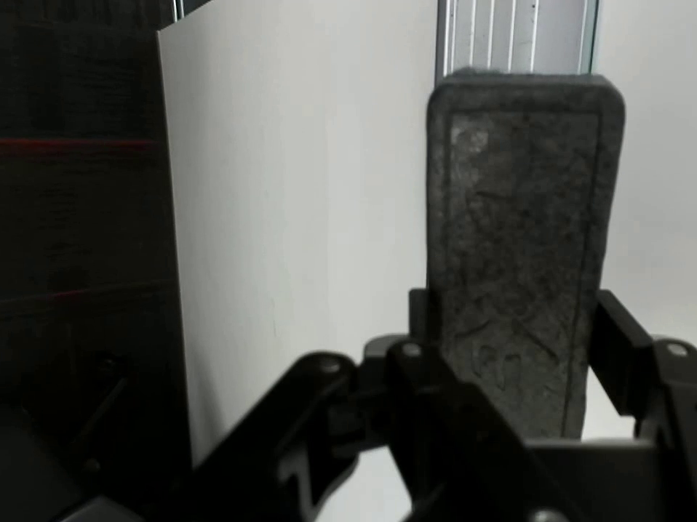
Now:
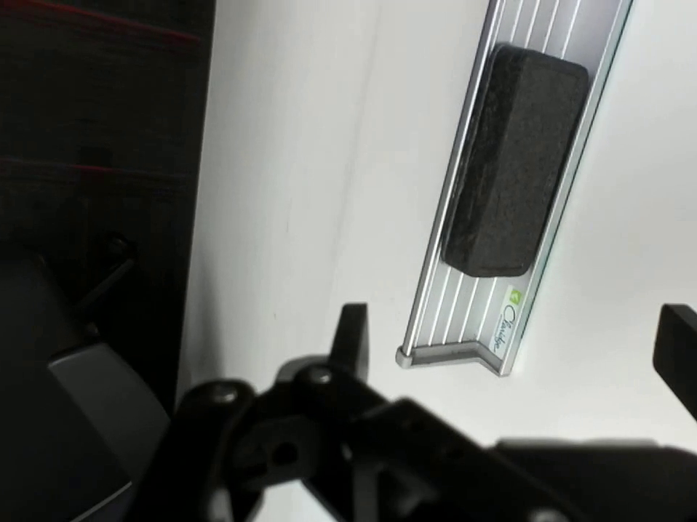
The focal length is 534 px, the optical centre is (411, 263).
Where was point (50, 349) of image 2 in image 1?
[47, 508]
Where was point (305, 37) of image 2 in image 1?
[256, 134]
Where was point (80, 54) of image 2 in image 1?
[36, 183]
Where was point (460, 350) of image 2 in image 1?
hidden
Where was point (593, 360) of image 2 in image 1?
hidden
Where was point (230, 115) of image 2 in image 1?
[198, 215]
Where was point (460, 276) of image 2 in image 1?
hidden
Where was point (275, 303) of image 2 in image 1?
hidden
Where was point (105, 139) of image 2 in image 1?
[77, 262]
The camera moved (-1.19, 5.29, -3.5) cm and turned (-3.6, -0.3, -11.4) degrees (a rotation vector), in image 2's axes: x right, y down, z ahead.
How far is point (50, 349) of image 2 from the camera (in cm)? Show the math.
Same point in image 1: (47, 508)
Lens distortion: small
Corrected for the turn = (47, 508) rotated by (3.6, 0.3, 11.4) degrees = (22, 394)
Shift in y = 394 - 349 = 45 px
Pixels from centre = 394 - 263 = 131 px
Depth = (focal length × move down - pixels from centre × move ahead) / shift = (534 × 5.29 - 131 × (-3.5)) / 45 = (2824.86 - (-458.5)) / 45 = 3283.36 / 45 = 73.0 cm
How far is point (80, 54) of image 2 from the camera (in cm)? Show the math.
Same point in image 1: (36, 183)
Lens distortion: small
Corrected for the turn = (36, 183) rotated by (3.6, 0.3, 11.4) degrees = (61, 75)
Shift in y = 75 - 54 = 21 px
Pixels from centre = 75 - 263 = -188 px
Depth = (focal length × move down - pixels from centre × move ahead) / shift = (534 × 5.29 - (-188) × (-3.5)) / 21 = (2824.86 - 658) / 21 = 2166.86 / 21 = 103.2 cm
